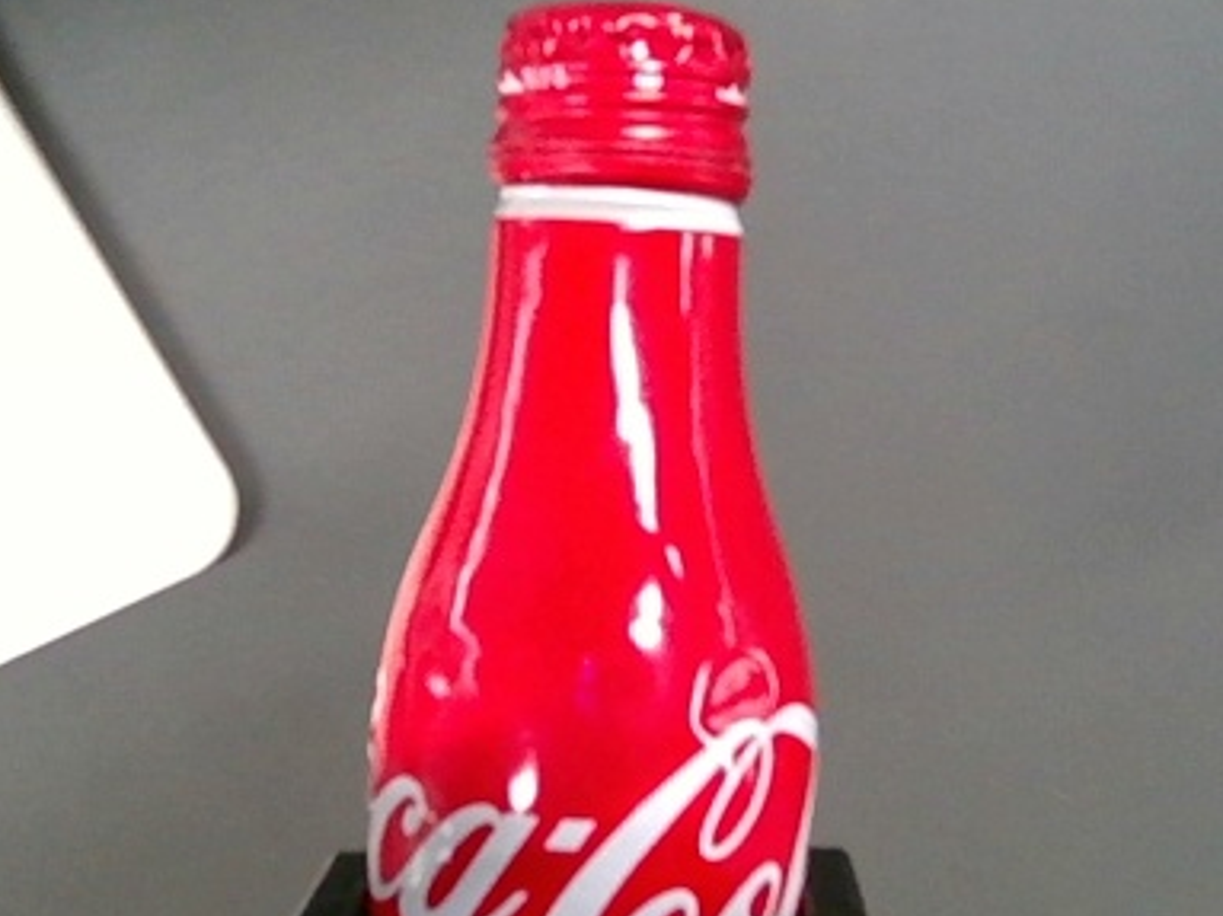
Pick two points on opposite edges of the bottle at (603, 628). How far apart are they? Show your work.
Physical span ≈ 4.1 cm
Endpoints: (387, 628), (803, 628)
Span in pixels = 803 - 387 = 416 px
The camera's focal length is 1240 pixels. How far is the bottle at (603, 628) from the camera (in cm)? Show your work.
Depth = focal length × physical span / span in pixels = 1240 × 4.1 / 416 = 12.2 cm
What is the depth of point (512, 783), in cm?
11.2
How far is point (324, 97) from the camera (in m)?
0.470
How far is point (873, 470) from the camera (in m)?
0.530
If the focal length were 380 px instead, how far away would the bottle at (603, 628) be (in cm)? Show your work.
Depth = focal length × physical span / span in pixels = 380 × 4.1 / 416 = 3.7 cm
